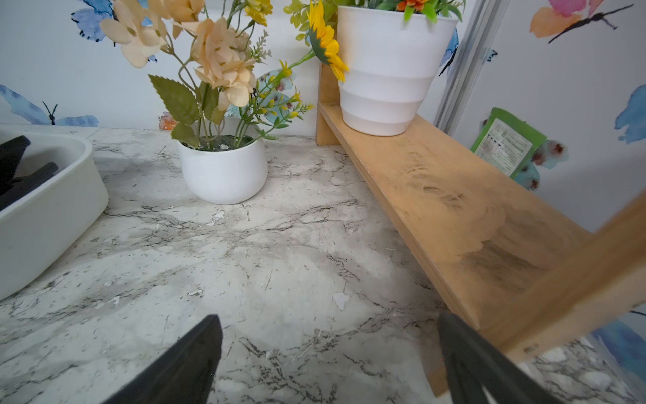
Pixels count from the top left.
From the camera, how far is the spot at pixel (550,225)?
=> 169 millimetres.
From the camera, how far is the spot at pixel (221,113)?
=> 219 millimetres.
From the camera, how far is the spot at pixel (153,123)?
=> 423 millimetres.
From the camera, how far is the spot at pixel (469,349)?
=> 76 millimetres.
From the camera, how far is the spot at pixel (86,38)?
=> 355 millimetres.
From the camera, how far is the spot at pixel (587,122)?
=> 264 millimetres.
